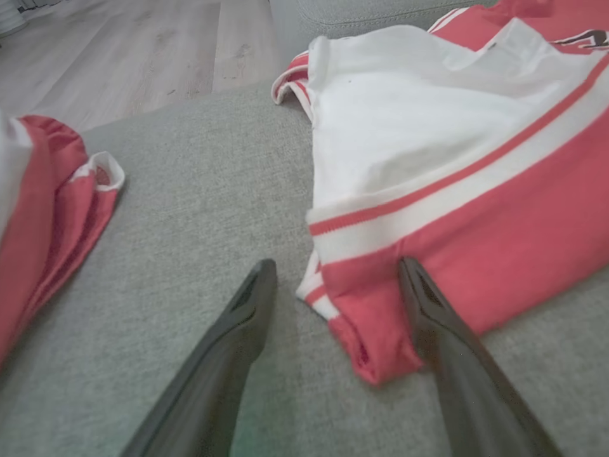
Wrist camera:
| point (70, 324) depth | 11.1 centimeters |
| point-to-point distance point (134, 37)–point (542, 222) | 203.9 centimeters |
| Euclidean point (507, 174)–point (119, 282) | 14.2 centimeters |
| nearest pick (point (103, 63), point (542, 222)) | point (542, 222) |
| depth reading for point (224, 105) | 21.2 centimeters |
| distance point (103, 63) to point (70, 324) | 174.4 centimeters |
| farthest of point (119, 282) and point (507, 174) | point (119, 282) |
